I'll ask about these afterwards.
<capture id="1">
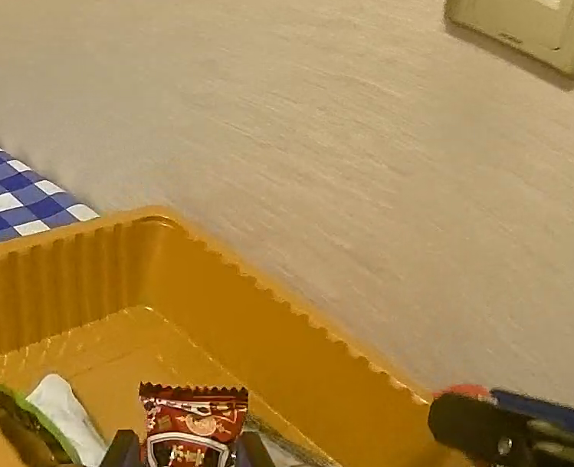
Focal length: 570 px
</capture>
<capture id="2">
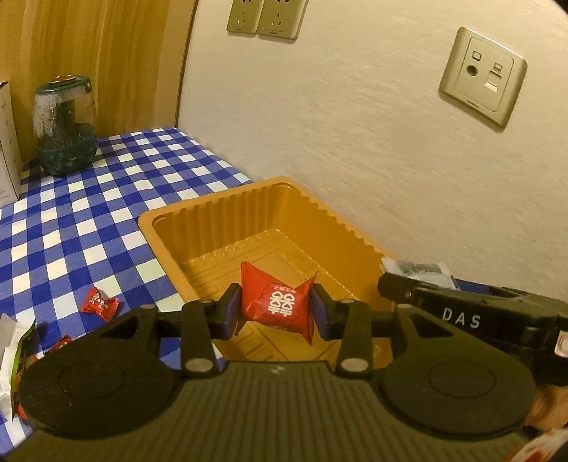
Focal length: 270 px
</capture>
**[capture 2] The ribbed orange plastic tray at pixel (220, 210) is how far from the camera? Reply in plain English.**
The ribbed orange plastic tray at pixel (220, 210) lies at roughly 0.297m from the camera.

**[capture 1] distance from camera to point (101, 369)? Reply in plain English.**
Point (101, 369) sits 0.333m from the camera.

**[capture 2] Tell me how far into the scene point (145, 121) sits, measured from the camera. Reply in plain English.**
Seen from the camera, point (145, 121) lies at a depth of 0.523m.

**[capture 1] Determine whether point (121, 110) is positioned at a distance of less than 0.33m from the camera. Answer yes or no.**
No.

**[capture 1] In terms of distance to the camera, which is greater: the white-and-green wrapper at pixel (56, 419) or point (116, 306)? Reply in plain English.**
Comparing the white-and-green wrapper at pixel (56, 419) with point (116, 306), the object at greater depth is point (116, 306).

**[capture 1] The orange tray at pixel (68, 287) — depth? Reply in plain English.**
The range from the camera to the orange tray at pixel (68, 287) is 0.342m.

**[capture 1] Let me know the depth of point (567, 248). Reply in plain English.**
The z-distance from the camera to point (567, 248) is 0.293m.

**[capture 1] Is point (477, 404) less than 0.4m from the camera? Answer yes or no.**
Yes.

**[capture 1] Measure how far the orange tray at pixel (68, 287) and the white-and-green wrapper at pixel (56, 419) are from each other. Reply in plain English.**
The segment joining the orange tray at pixel (68, 287) and the white-and-green wrapper at pixel (56, 419) has a length of 0.105m.

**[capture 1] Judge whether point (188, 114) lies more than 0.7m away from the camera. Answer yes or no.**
No.

